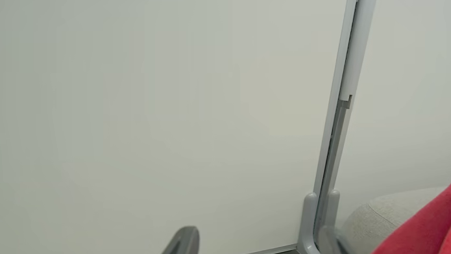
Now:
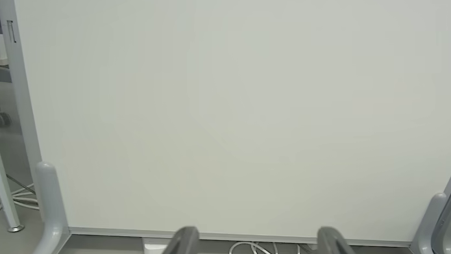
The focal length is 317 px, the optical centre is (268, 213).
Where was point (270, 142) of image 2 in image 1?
[121, 177]
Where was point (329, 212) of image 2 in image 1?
[208, 234]
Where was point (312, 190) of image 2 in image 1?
[184, 217]
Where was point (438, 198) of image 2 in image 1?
[310, 198]
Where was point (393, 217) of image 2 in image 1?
[274, 225]
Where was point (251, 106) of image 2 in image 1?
[86, 142]
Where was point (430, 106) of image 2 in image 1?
[279, 114]
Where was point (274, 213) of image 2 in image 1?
[148, 250]
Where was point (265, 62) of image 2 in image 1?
[89, 93]
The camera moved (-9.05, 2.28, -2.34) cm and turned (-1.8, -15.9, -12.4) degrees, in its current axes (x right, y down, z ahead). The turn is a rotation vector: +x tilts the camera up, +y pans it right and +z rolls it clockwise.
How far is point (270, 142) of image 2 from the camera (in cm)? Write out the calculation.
In image 1: (121, 177)
Lens distortion: small
Corrected for the turn = (121, 177) rotated by (1.8, 15.9, 12.4) degrees = (228, 151)
Parallax in x = 228 - 270 = -42 px
Pixels from centre = 228 - 268 = -40 px
Depth = (focal length * move right - pixels from centre * move ahead) / parallax = (317 * (-9.05) - (-40) * (-2.34)) / (-42) = (-2868.85 - 93.6) / (-42) = -2962.45 / (-42) = 70.5 cm
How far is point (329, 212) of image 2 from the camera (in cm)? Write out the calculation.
In image 1: (208, 234)
Lens distortion: small
Corrected for the turn = (208, 234) rotated by (1.8, 15.9, 12.4) degrees = (294, 220)
Parallax in x = 294 - 329 = -35 px
Pixels from centre = 294 - 268 = 26 px
Depth = (focal length * move right - pixels from centre * move ahead) / parallax = (317 * (-9.05) - 26 * (-2.34)) / (-35) = (-2868.85 - (-60.84)) / (-35) = -2808.01 / (-35) = 80.2 cm
